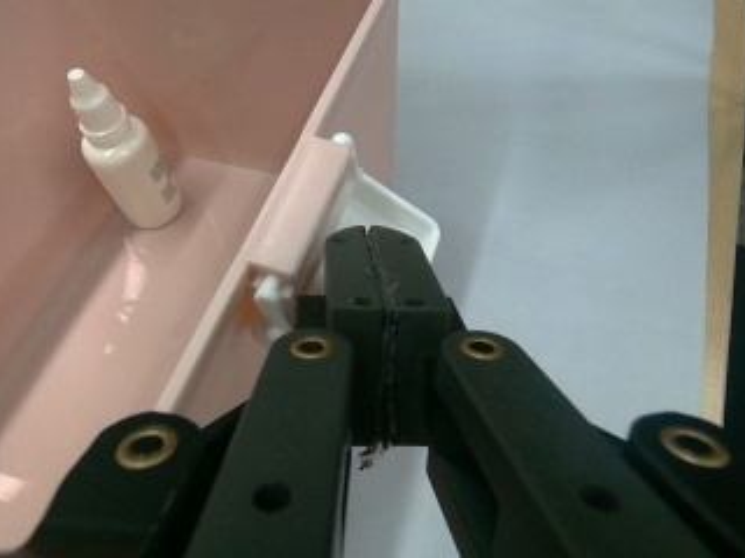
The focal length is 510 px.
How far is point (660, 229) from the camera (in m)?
0.232
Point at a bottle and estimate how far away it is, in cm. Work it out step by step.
Location: (119, 152)
Endpoints: (68, 78), (170, 219)
Apparent span = √((170 - 68)² + (219 - 78)²) = 174 px
True span ≈ 7.9 cm
Distance from the camera = focal length × true span / apparent span = 510 × 7.9 / 174 = 23.2 cm
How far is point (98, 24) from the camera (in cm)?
21.9
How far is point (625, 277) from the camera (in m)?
0.221
